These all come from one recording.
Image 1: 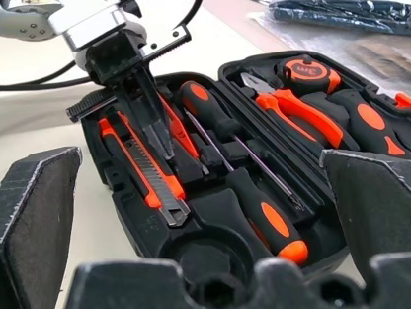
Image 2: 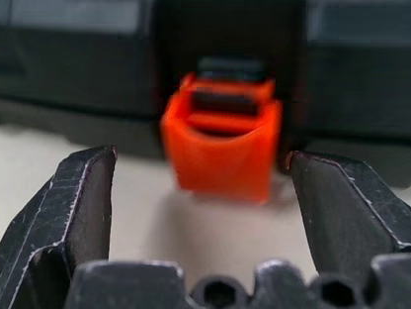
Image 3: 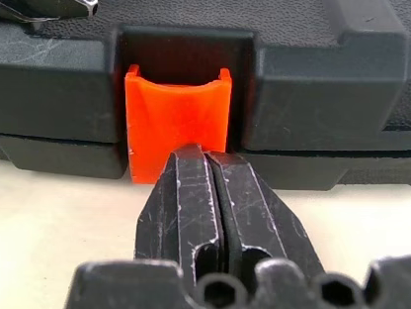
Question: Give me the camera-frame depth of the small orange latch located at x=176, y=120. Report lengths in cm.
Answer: The small orange latch located at x=176, y=120 sits 9.7 cm from the camera.

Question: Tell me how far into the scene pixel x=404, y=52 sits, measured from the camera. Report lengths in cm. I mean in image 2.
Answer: The range from the camera to pixel x=404, y=52 is 7.8 cm.

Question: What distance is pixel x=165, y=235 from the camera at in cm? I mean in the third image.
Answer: Along the camera's viewing axis, pixel x=165, y=235 is 6.4 cm out.

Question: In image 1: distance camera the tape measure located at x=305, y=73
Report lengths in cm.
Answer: From where the picture was taken, the tape measure located at x=305, y=73 is about 41.8 cm away.

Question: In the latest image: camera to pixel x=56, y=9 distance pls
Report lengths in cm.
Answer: Relative to the camera, pixel x=56, y=9 sits at a depth of 9.4 cm.

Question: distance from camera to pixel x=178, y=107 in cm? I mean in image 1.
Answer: The camera's distance to pixel x=178, y=107 comes out to 38.1 cm.

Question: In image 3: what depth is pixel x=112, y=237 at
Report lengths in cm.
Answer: The camera's distance to pixel x=112, y=237 comes out to 12.8 cm.

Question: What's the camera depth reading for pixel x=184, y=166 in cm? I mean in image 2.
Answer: Seen from the camera, pixel x=184, y=166 lies at a depth of 10.7 cm.

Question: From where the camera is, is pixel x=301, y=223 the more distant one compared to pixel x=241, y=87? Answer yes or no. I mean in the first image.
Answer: No.

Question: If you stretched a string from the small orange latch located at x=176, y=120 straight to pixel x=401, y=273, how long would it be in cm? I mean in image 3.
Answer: The 3D distance between the small orange latch located at x=176, y=120 and pixel x=401, y=273 comes to 5.9 cm.

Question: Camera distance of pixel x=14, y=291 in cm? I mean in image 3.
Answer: Relative to the camera, pixel x=14, y=291 sits at a depth of 11.4 cm.

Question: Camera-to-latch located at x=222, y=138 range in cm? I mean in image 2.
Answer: The distance between the lens and the latch located at x=222, y=138 is 10.3 cm.

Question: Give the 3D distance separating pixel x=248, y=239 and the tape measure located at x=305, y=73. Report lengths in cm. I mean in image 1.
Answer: A string stretched from pixel x=248, y=239 to the tape measure located at x=305, y=73 would measure 22.5 cm.

